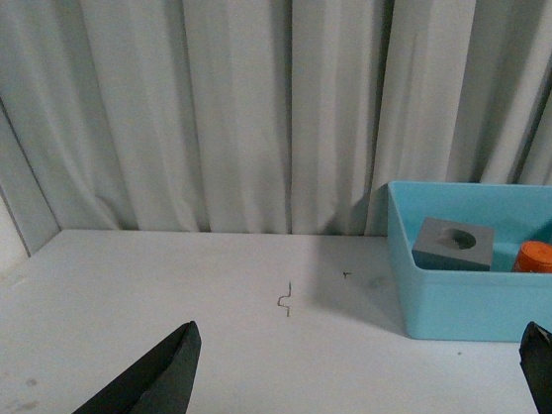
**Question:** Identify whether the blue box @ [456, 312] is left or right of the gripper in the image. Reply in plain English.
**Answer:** In the photo, the blue box @ [456, 312] is found to the right of the gripper.

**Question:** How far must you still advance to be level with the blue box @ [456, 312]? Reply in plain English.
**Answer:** The approach-axis offset between the TCP and the blue box @ [456, 312] is 256 millimeters.

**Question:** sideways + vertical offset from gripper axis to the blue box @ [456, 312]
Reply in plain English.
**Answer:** To line the gripper up with the blue box @ [456, 312] in its own frame, it should move 144 millimeters right and 209 millimeters down.

